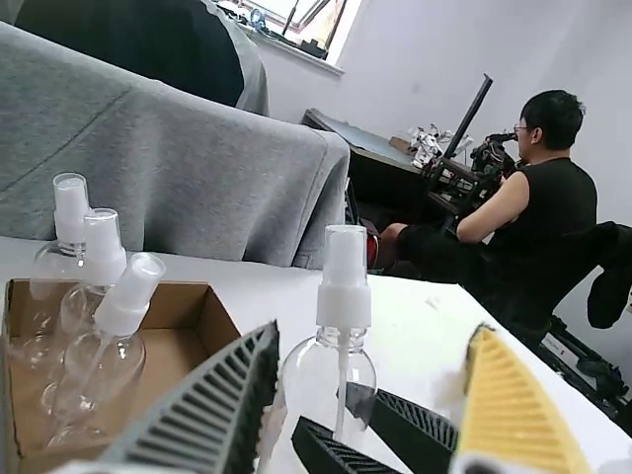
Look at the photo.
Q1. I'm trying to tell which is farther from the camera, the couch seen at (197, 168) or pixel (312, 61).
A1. Pixel (312, 61).

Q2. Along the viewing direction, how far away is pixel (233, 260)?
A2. Pixel (233, 260) sits about 628 millimetres away.

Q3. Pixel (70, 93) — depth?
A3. Estimated at 421 millimetres.

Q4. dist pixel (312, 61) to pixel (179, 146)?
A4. Close to 2284 millimetres.

